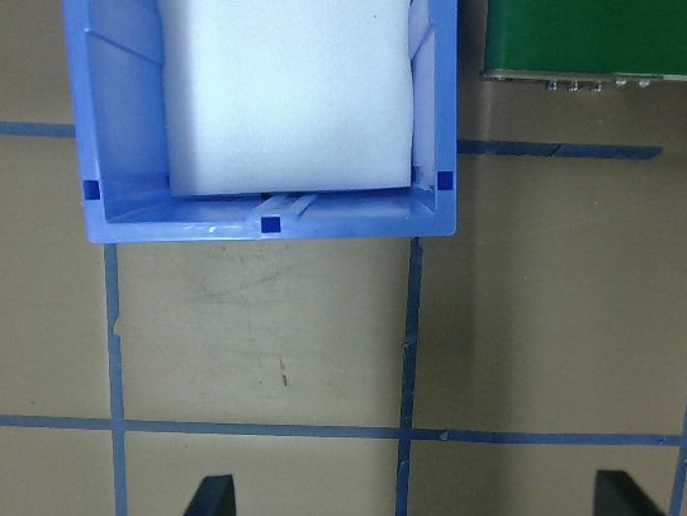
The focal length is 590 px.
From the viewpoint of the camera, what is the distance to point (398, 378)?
1.578 ft

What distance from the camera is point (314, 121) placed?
414 mm

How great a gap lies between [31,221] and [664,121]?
0.495 meters

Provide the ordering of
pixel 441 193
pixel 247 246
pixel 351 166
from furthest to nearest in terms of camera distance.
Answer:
1. pixel 247 246
2. pixel 351 166
3. pixel 441 193

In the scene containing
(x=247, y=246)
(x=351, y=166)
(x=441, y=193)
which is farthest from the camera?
(x=247, y=246)

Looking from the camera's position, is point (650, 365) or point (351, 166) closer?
point (351, 166)

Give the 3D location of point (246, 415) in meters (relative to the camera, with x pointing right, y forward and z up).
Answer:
(-0.081, 0.492, -0.132)

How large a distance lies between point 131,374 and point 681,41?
46.8cm

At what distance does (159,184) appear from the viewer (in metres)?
0.404

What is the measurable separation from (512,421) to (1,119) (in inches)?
18.48

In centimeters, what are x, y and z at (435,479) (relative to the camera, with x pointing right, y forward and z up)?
(7.9, 49.6, -19.1)

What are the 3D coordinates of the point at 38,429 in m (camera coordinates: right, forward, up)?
(-0.258, 0.502, -0.145)

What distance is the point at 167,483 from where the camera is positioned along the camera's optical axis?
506mm

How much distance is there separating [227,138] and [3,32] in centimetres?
19.1

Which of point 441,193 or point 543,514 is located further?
point 543,514

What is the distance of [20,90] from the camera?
0.454 metres

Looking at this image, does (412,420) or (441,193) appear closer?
(441,193)

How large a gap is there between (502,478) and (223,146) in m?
0.355

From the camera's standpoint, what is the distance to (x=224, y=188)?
423 millimetres

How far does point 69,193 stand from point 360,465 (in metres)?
0.323

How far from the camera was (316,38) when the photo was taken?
0.405m

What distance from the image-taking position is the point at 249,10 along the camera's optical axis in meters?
0.403

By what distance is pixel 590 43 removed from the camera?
1.190 feet
